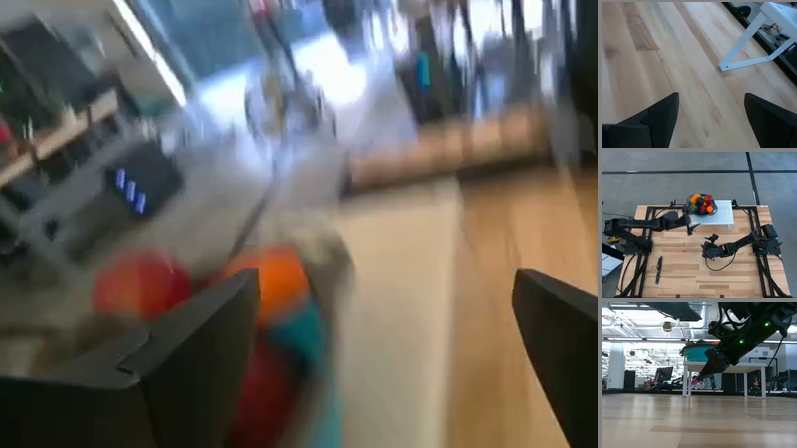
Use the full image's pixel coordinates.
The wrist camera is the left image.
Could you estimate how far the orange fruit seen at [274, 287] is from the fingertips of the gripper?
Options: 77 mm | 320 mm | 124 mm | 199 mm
124 mm
